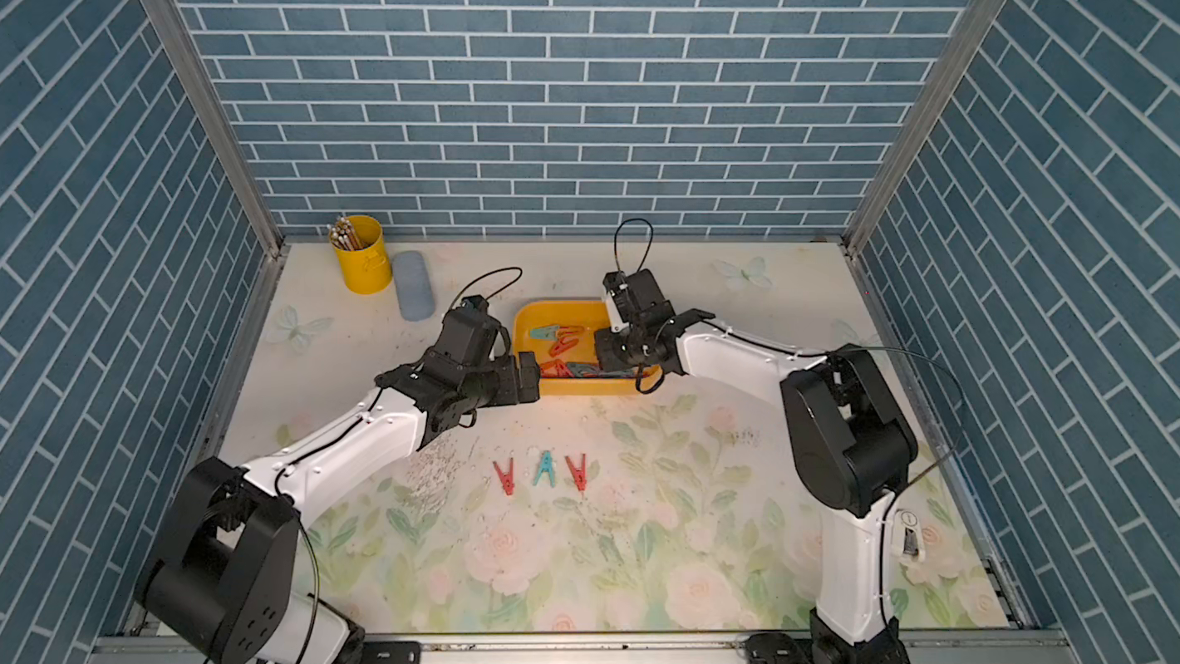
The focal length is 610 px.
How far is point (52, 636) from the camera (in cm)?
70.5
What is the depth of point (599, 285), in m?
1.17
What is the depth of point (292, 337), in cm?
108.2
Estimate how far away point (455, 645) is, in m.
0.78
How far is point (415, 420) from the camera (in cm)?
59.4
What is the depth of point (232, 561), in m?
0.43
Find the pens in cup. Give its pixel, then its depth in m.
(341, 234), 1.000 m
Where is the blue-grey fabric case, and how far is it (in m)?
(414, 290), 1.120 m
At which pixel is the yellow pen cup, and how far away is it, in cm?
(366, 268), 107.7 cm
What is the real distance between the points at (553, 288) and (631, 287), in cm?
36.9
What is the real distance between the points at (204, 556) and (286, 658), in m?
0.17
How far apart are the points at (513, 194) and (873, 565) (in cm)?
83.7
